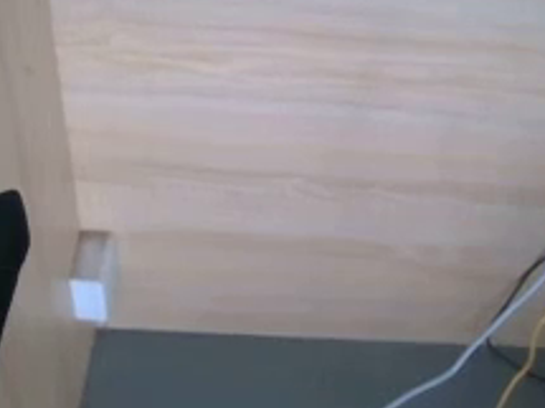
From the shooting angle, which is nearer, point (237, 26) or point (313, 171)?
point (237, 26)

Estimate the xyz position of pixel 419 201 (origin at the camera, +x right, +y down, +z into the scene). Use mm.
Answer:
(175, 1, 1023)

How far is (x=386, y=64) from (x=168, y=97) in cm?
22.7

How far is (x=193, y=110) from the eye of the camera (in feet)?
3.034

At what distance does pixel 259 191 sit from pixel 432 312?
1.068ft

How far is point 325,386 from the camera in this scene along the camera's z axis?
1146 millimetres

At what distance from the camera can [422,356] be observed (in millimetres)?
1187

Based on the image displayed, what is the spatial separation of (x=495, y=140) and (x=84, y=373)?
0.587 m

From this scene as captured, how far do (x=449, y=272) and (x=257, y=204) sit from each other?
27.7 cm

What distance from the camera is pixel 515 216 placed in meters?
1.043

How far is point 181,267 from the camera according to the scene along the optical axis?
1096mm

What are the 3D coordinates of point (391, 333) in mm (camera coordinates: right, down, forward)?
(168, 185, 1202)

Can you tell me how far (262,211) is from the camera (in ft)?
3.381

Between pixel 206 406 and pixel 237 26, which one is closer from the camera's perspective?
pixel 237 26

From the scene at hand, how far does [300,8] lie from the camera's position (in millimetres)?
842

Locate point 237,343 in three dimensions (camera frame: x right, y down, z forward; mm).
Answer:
(-46, 194, 1179)

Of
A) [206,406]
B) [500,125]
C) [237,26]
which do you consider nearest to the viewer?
[237,26]

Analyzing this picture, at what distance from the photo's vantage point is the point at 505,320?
1179 mm

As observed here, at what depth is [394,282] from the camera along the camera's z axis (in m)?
1.124

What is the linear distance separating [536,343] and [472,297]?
0.479ft

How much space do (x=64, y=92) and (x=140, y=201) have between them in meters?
0.170

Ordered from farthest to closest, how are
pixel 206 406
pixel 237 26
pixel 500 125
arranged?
pixel 206 406
pixel 500 125
pixel 237 26

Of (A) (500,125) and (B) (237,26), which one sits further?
(A) (500,125)
